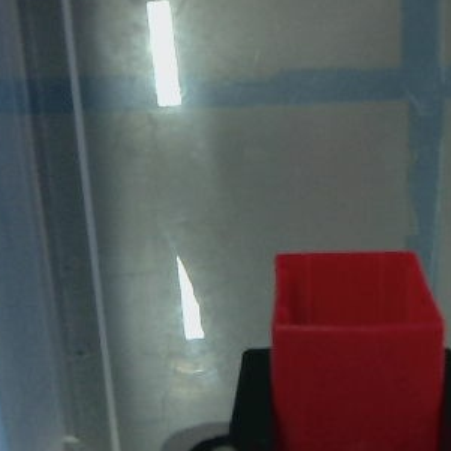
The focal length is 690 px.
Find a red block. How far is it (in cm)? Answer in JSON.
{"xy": [343, 364], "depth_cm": 11.4}
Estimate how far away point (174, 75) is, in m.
0.189
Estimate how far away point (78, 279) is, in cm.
20.5
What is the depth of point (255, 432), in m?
0.113
